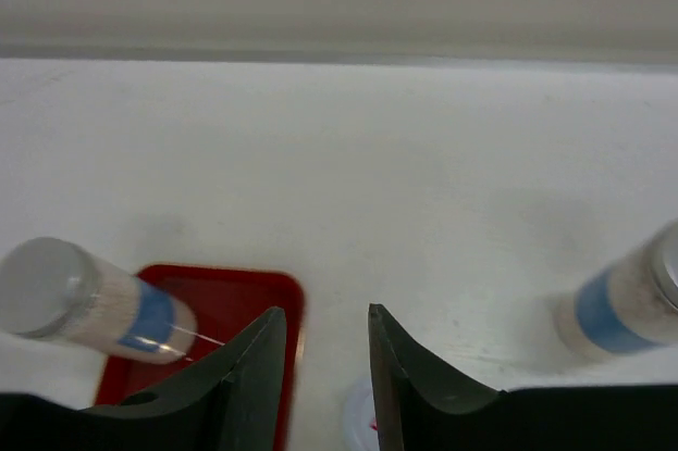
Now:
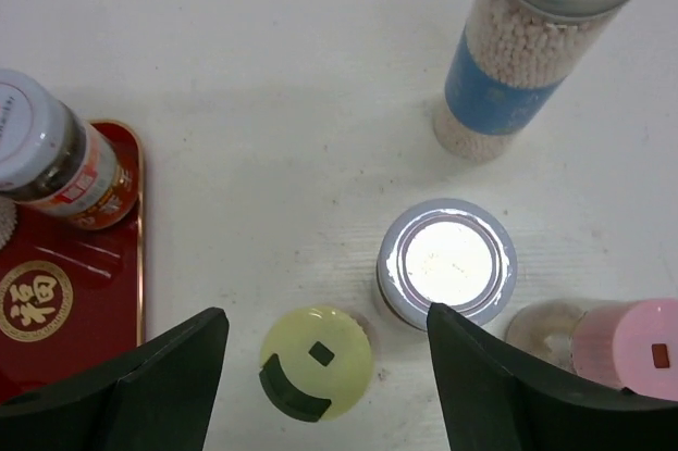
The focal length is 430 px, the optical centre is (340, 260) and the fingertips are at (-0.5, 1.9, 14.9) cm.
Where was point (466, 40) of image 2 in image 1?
[607, 287]
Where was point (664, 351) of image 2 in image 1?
out of view
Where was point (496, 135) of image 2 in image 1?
[607, 351]
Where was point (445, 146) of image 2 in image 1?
[563, 340]
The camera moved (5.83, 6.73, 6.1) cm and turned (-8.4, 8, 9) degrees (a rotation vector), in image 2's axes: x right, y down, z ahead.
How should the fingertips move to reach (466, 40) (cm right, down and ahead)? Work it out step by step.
Match in image 1: (607, 287)
Lens distortion: small
Corrected for the turn = (607, 287) rotated by (8.4, -8, -9) degrees = (528, 189)
Disparity in y = 189 - 40 = 149 px
Pixels from centre = 189 - 260 = -71 px
Depth = (focal length × move down - pixels from centre × move ahead) / disparity = (430 × 6.73 - (-71) × 6.1) / 149 = (2893.9 - (-433.1)) / 149 = 3327 / 149 = 22.3 cm
Right of the camera ≈ 6.6 cm
Down from the camera ≈ -11.6 cm
From the fingertips = (right, down, depth) - fingertips = (6.6, -11.6, 22.3) - (-0.5, 1.9, 14.9) = (7.1, -13.5, 7.4) cm
Would the fingertips close on that exact spot? no
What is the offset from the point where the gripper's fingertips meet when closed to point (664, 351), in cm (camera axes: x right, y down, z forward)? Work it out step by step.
Match in image 1: out of view, so can't triangulate
Depth ≈ 16.8 cm
Right of the camera ≈ 12.9 cm
Down from the camera ≈ 3.6 cm
From the fingertips = (right, down, depth) - fingertips = (12.9, 3.6, 16.8) - (-0.5, 1.9, 14.9) = (13.4, 1.7, 1.9) cm
Would the fingertips close on that exact spot? no
